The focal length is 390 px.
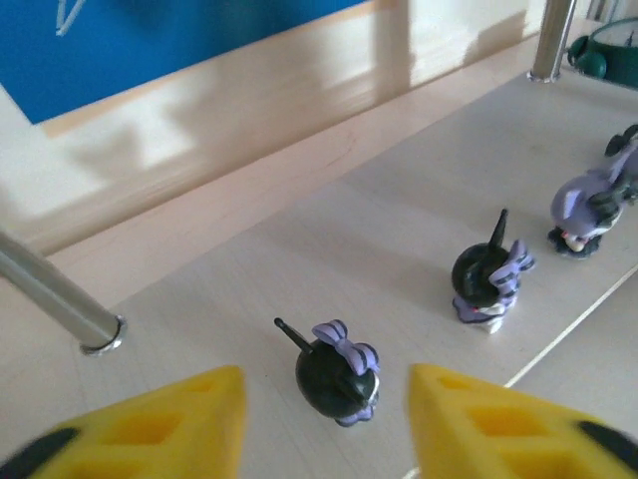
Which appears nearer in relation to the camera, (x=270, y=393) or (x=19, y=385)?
(x=270, y=393)

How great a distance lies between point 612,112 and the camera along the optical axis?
339 millimetres

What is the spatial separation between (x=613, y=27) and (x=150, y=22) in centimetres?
52.6

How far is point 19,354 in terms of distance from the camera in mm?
262

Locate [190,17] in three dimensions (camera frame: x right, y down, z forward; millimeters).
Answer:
(-123, -211, 370)

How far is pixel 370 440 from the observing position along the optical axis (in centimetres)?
19.2

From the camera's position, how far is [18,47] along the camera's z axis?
32.1 cm

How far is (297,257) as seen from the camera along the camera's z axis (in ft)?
0.923

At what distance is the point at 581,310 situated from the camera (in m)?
0.221

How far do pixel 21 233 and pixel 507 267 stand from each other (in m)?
0.459

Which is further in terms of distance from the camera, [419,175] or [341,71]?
[341,71]

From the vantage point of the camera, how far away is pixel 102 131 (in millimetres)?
389

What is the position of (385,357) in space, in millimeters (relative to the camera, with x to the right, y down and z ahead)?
(37, 67, 220)

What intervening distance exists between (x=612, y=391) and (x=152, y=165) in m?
0.455

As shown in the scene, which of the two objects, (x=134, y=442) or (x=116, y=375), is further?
(x=116, y=375)

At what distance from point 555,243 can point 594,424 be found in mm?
210

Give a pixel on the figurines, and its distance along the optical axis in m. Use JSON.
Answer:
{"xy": [337, 371], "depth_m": 0.165}

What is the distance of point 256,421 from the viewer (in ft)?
0.679
